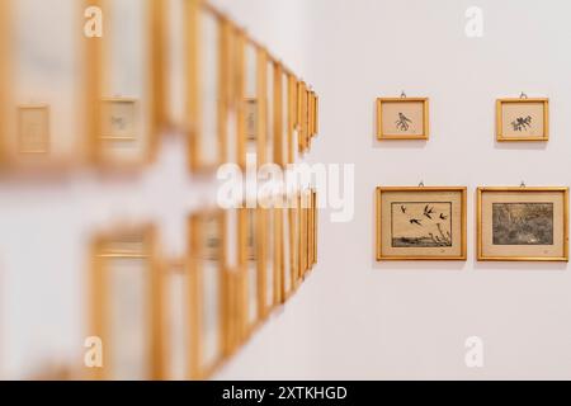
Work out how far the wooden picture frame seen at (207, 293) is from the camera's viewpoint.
approx. 201 centimeters

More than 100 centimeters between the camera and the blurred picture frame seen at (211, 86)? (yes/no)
yes

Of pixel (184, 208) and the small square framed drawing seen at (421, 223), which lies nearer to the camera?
pixel (184, 208)

